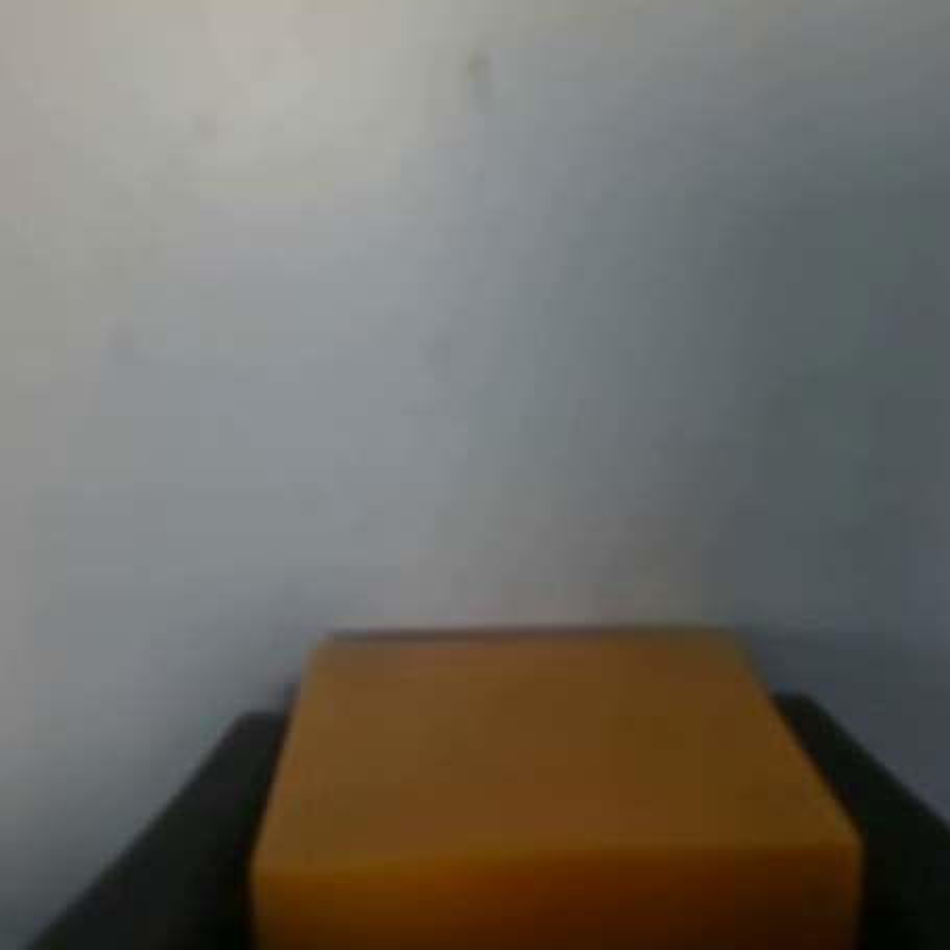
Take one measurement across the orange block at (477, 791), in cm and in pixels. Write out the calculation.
Actual size ≈ 4.5 cm
Endpoints: (274, 791), (827, 791)
Size in the image = 827 − 274 = 553 px
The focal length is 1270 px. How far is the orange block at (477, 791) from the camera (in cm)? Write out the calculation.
Distance from the camera = focal length × actual size / size in the image = 1270 × 4.5 / 553 = 10.3 cm
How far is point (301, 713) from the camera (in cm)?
11.4
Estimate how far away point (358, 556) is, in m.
0.13
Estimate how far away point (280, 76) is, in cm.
11.4
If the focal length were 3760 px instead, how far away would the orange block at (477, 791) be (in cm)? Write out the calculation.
Distance from the camera = focal length × actual size / size in the image = 3760 × 4.5 / 553 = 30.6 cm
